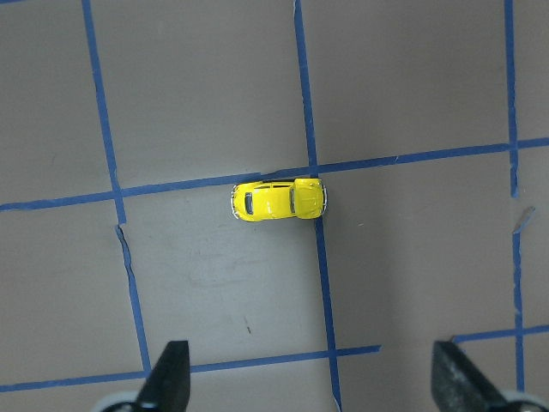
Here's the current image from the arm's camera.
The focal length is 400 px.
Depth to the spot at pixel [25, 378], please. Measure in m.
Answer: Approx. 0.518 m.
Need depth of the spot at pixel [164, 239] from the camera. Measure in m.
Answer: Approx. 0.490 m.
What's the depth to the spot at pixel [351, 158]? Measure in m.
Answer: Approx. 0.476 m.
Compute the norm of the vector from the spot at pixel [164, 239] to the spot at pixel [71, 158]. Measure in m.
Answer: Approx. 0.145 m.
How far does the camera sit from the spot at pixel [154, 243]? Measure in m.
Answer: Approx. 0.491 m.
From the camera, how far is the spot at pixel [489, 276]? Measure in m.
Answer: Approx. 0.499 m.
